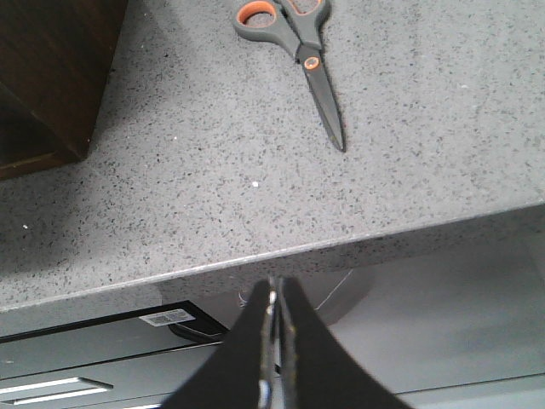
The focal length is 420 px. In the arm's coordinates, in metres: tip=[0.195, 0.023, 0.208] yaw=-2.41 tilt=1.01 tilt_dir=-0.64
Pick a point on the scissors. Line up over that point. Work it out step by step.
Scissors: pixel (292, 29)
Where the gripper would land: (346, 380)
Offset right in the picture ~ -0.007 m
Offset up in the picture ~ 0.263 m
Picture right, in the arm's axes = (cos(yaw), sin(yaw)) = (cos(-2.41), sin(-2.41)) = (-0.744, -0.668)
Picture up, in the arm's axes = (-sin(yaw), cos(yaw)) = (0.668, -0.744)
Move = offset right * picture right + offset up * picture up = -0.007 * (-0.744, -0.668) + 0.263 * (0.668, -0.744) = (0.181, -0.191) m
Target = tip + move = (0.195, 0.023) + (0.181, -0.191) = (0.376, -0.168) m
Distance to move = sqrt(0.181**2 + (-0.191)**2) = 0.263 m
Lined up before moving (within 0.02 m)? 0.263 >= 0.02, so no
